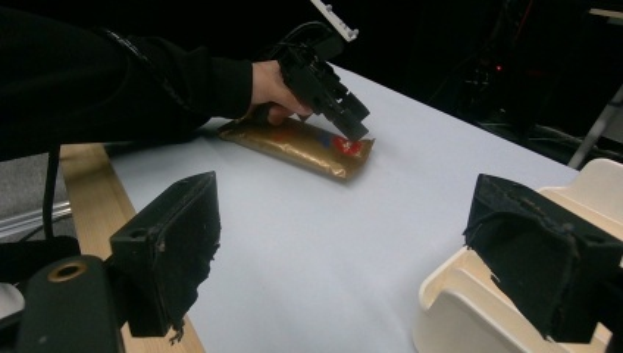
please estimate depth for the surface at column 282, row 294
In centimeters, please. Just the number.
25.7
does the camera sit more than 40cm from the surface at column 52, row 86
no
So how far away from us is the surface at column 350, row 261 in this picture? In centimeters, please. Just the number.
28.9
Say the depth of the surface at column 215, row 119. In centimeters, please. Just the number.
49.3
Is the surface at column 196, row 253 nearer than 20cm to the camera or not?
yes
